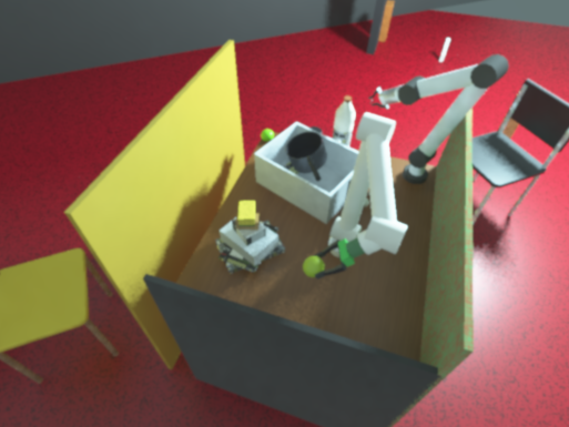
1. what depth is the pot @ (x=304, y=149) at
1.73 m.
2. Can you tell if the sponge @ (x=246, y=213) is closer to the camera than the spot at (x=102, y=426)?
yep
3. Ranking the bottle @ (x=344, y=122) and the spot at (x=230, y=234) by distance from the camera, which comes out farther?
That's the bottle @ (x=344, y=122).
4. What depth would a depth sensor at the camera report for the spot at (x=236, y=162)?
Roughly 2.11 m from the viewpoint.
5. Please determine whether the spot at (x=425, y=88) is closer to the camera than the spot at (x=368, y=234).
nope
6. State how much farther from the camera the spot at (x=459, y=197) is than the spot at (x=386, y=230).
My estimate is 0.22 m.
